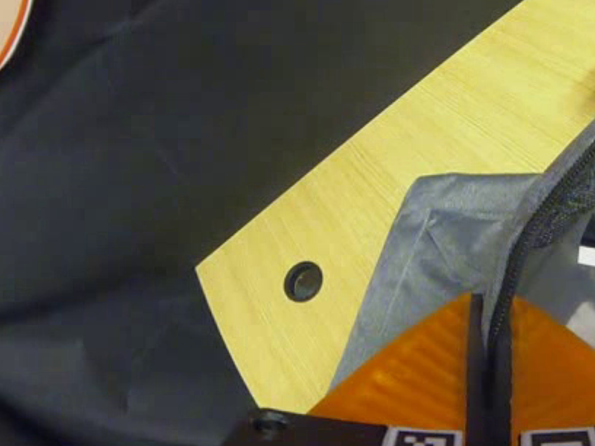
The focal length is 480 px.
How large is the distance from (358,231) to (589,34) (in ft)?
1.325

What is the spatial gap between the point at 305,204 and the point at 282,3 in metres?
0.287

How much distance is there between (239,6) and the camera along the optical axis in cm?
39.7

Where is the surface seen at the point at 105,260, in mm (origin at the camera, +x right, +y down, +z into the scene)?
(-257, 68, 581)

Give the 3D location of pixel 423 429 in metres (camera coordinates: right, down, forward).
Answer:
(0.020, 0.048, 0.084)

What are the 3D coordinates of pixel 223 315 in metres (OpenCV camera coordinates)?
(-0.105, 0.141, 0.616)

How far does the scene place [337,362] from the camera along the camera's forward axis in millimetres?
481

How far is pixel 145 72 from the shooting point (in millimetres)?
414

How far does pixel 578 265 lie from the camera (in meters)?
0.333

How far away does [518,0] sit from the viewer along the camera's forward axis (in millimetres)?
524

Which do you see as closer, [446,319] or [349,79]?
[446,319]

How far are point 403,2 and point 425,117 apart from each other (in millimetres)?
166

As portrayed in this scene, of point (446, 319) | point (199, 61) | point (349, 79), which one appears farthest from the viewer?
point (349, 79)

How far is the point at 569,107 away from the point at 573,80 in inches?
1.77

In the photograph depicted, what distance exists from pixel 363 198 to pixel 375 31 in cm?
22.3

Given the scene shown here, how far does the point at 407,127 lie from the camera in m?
0.557

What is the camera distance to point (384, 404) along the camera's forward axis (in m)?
0.095

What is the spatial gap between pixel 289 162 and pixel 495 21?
360 millimetres

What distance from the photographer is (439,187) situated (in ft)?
1.515

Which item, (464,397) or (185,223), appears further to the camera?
(185,223)

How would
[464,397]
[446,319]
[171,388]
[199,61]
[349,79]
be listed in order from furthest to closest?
[171,388], [349,79], [199,61], [446,319], [464,397]

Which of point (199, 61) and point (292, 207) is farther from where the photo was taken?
point (292, 207)

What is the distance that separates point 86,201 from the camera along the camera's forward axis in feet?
1.647
